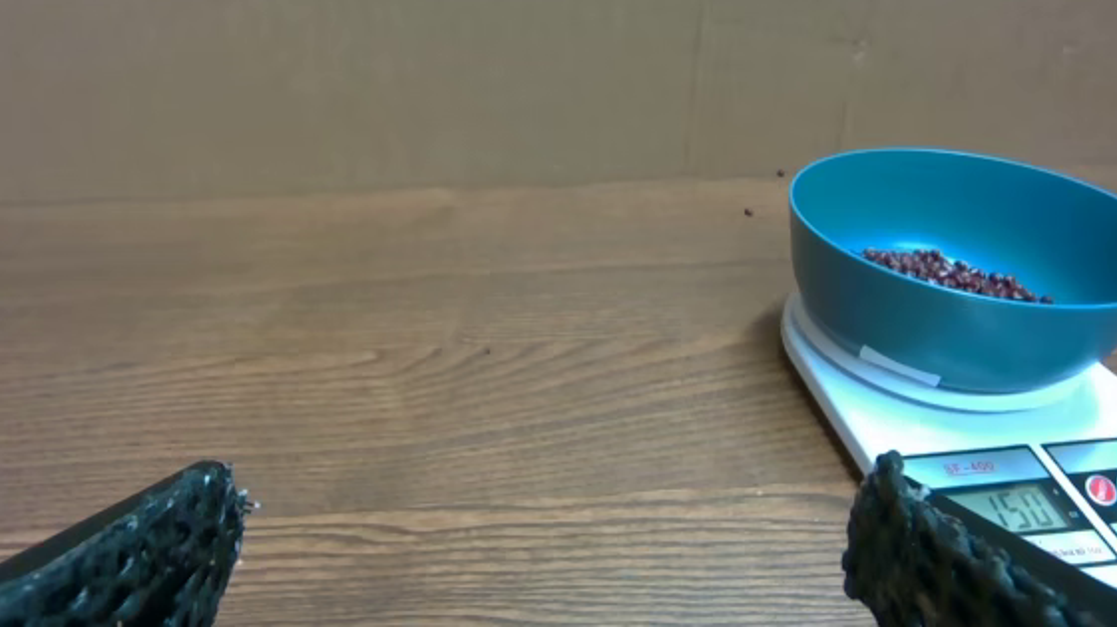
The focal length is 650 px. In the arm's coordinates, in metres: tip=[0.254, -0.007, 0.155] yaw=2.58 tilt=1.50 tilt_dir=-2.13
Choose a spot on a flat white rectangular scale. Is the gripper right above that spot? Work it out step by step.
Flat white rectangular scale: at (912, 432)
Spot straight below the gripper: below the picture
Gap right in the picture ≈ 0.164 m
Gap up in the picture ≈ 0.155 m
Picture right, in the arm's axes = (cos(yaw), sin(yaw)) = (cos(2.58), sin(2.58)) = (-0.846, 0.533)
Picture up, in the arm's axes = (-sin(yaw), cos(yaw)) = (-0.533, -0.846)
Move = gap right · picture right + gap up · picture up = 0.164 · (-0.846, 0.533) + 0.155 · (-0.533, -0.846) = (-0.221, -0.044) m
Goal = tip + move = (0.254, -0.007) + (-0.221, -0.044) = (0.033, -0.051) m
Length of the move = √((-0.221)² + (-0.044)²) = 0.225 m
Lined up (within 0.02 m)? 0.225 ≥ 0.02, so no
